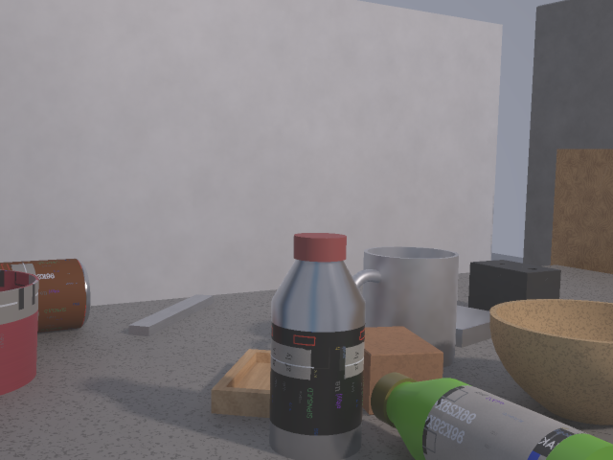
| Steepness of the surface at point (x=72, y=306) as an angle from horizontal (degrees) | 81 degrees |
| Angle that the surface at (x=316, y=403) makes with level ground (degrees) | 90 degrees |
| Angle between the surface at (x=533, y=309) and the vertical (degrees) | 4 degrees |
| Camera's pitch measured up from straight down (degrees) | 84 degrees |
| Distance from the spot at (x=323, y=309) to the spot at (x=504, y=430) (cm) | 11 centimetres |
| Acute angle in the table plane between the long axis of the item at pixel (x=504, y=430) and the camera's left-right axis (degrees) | 60 degrees |
